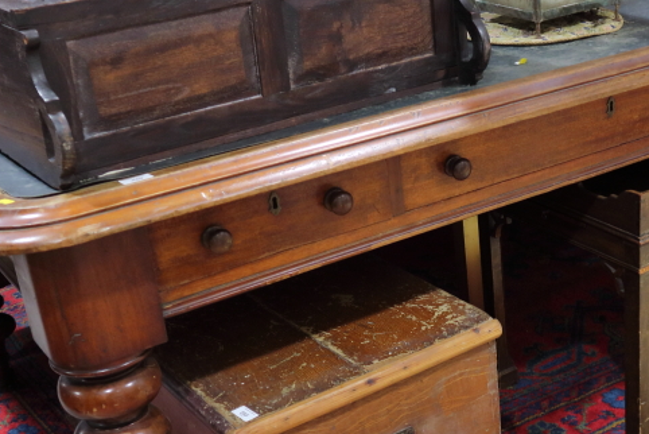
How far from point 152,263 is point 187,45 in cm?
29

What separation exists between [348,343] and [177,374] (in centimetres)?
27

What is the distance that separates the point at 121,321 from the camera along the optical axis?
1.41 m

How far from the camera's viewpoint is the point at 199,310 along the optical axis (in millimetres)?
1869

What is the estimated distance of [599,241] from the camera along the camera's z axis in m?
1.87

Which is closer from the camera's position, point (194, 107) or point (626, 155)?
point (194, 107)

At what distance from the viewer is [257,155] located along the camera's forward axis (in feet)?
4.74

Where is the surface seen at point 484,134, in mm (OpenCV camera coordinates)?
(245, -127, 1635)

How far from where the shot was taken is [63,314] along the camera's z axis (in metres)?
1.38

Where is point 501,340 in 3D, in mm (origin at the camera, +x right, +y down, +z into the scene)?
(397, 276, 2368)

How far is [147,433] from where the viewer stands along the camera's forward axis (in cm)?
150

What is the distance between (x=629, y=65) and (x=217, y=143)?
2.27ft

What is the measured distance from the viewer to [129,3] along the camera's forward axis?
138 centimetres

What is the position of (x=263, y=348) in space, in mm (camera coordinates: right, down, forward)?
(-97, 209, 1715)

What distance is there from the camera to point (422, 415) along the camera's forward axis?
5.51 feet

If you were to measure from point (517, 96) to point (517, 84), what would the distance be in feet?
0.09

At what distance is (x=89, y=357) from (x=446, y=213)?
567mm

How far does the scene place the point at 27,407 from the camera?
2.51 m

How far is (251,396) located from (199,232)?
28 cm

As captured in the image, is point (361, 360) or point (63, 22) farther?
point (361, 360)
